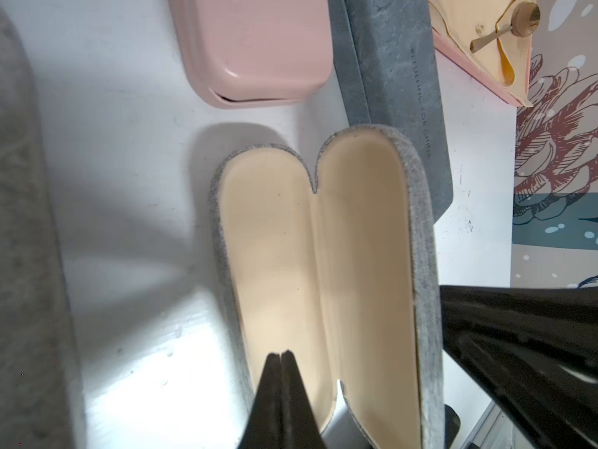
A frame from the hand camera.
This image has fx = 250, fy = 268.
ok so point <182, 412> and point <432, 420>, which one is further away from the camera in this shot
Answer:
point <182, 412>
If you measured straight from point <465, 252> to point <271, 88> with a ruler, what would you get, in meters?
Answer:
0.32
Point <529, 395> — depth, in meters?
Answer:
0.09
